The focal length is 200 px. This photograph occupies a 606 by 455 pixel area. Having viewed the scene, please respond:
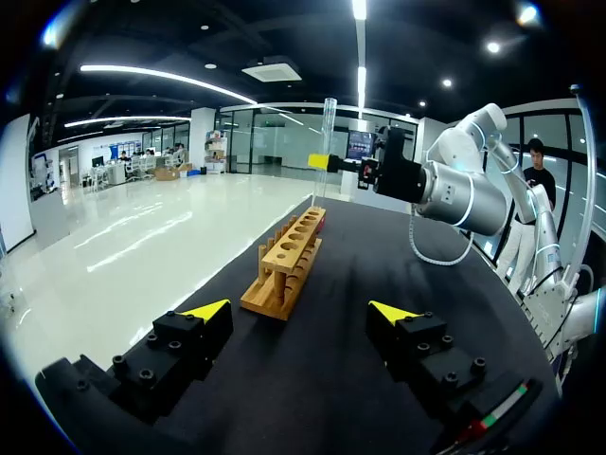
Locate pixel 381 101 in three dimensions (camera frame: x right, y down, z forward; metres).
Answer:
(1.753, -3.084, 3.794)

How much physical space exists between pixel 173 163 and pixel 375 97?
19.128 ft

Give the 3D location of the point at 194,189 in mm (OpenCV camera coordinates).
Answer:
(-2715, -1015, 4175)

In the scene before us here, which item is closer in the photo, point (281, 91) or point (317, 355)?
point (317, 355)

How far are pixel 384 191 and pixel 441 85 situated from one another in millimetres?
3804

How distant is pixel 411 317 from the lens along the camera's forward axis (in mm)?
76

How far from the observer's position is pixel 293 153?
5504mm

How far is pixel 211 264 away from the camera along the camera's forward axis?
1.708m

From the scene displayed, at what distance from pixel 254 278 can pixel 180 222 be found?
2.836 m

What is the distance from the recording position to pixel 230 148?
5560mm

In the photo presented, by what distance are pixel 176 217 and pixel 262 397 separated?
3246 millimetres

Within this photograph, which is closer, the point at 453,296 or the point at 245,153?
the point at 453,296

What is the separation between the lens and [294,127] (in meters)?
5.260

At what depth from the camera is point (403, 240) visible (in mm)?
551

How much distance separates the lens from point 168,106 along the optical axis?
13.098ft

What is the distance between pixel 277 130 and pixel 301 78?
2192 millimetres

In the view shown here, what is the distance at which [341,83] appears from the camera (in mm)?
3337

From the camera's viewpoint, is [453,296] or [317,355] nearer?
[317,355]

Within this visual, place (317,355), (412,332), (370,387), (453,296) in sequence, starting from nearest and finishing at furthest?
(412,332)
(370,387)
(317,355)
(453,296)

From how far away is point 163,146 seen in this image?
204.94 inches

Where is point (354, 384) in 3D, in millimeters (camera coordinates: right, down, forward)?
(49, 159, 159)

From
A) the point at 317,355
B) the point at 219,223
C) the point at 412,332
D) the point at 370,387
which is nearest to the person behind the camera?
the point at 412,332

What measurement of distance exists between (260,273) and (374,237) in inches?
14.63
